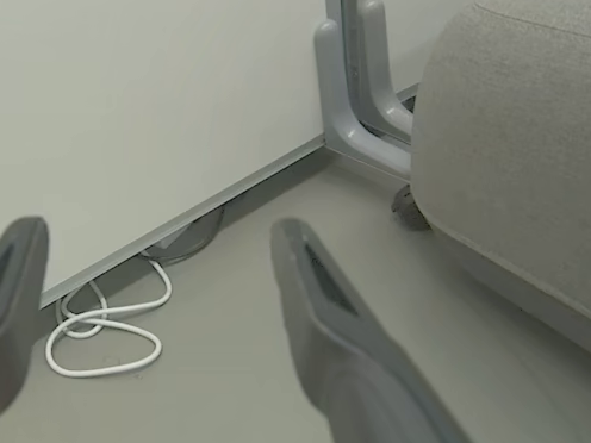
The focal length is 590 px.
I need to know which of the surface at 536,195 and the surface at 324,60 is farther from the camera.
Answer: Looking at the surface at 536,195 and the surface at 324,60, the one further back is the surface at 324,60.
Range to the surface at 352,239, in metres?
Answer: The distance between the lens and the surface at 352,239 is 0.81 meters.
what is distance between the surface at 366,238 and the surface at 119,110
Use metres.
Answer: The 3D distance between the surface at 366,238 and the surface at 119,110 comes to 0.37 meters.
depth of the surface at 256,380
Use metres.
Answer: The camera sees the surface at 256,380 at a depth of 0.65 meters.
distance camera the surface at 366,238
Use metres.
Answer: Seen from the camera, the surface at 366,238 lies at a depth of 0.81 meters.
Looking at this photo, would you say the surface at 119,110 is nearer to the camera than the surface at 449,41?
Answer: no
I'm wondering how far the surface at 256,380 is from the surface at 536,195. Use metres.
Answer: Measured in 3D, the distance from the surface at 536,195 to the surface at 256,380 is 0.34 meters.
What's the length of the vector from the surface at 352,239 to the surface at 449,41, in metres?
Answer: The distance of the surface at 352,239 from the surface at 449,41 is about 0.32 meters.
